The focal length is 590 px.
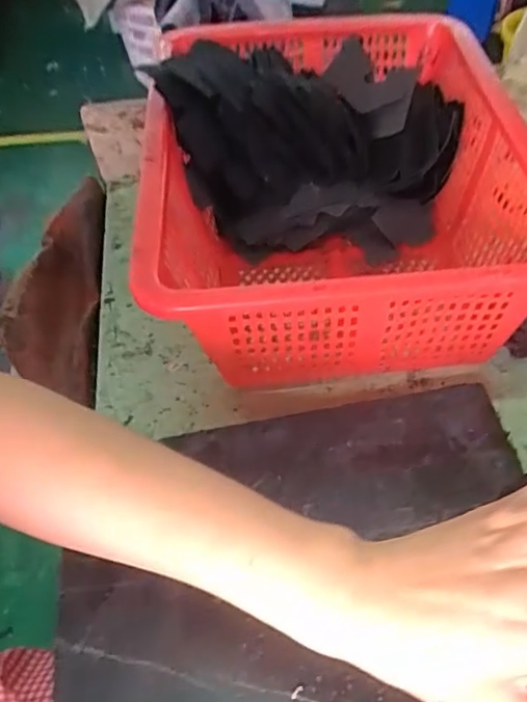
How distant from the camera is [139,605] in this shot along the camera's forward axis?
329mm

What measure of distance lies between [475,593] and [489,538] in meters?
0.026

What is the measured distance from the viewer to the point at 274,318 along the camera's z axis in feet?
1.257

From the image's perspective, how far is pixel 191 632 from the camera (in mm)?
314

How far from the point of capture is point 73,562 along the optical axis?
0.348m

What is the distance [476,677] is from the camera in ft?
0.645

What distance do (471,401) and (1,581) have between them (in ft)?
3.603

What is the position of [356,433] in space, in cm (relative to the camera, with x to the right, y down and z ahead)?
(6.5, 5.9, 39.8)

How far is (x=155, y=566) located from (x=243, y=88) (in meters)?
0.408

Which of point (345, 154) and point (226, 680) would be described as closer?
point (226, 680)

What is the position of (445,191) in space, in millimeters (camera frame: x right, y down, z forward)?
(174, -146, 570)

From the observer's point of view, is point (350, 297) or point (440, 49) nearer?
point (350, 297)

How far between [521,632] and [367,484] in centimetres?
18.5

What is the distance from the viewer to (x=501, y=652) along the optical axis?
19.3 cm

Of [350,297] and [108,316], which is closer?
[350,297]

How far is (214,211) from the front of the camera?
1.879ft

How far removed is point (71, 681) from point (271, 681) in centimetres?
10.8

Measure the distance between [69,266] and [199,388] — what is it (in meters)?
0.233

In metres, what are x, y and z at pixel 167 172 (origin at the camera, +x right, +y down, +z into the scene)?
(-0.067, -0.125, 0.468)

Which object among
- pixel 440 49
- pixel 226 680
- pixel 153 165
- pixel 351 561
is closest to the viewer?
pixel 351 561

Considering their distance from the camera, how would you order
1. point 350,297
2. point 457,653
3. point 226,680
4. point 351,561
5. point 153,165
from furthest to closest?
1. point 153,165
2. point 350,297
3. point 226,680
4. point 351,561
5. point 457,653

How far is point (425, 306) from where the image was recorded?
38.8 centimetres

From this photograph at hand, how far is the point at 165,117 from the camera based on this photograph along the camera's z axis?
505mm
